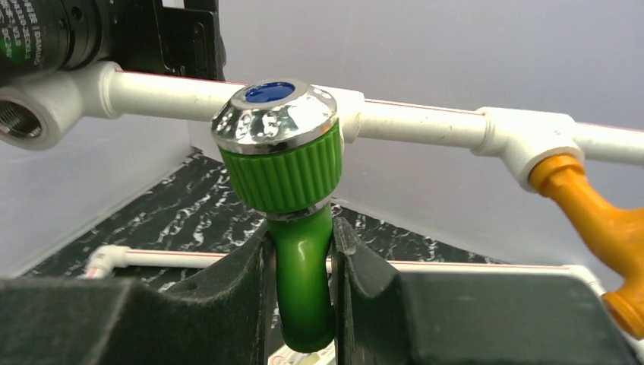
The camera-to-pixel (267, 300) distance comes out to 10.6 cm.
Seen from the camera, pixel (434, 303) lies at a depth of 3.3 cm.
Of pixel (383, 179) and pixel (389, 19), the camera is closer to pixel (389, 19).
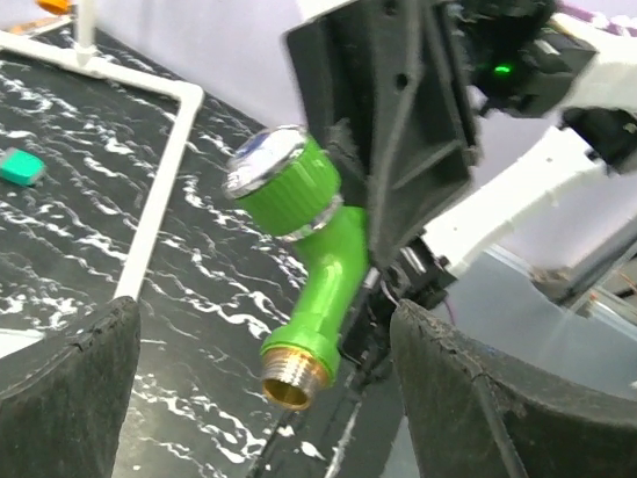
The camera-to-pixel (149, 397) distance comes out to 51.7 cm.
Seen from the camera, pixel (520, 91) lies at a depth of 33.0 cm.
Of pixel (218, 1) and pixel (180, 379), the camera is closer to pixel (180, 379).
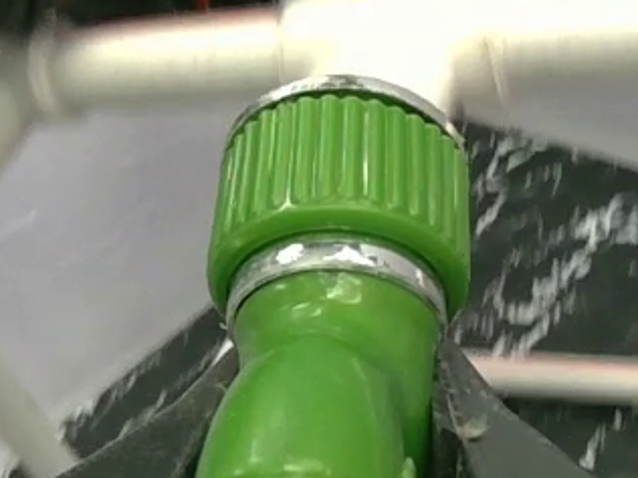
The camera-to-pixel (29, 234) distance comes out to 74.6 cm.
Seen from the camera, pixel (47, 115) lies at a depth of 30.4 cm.
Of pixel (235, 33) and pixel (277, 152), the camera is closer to pixel (277, 152).
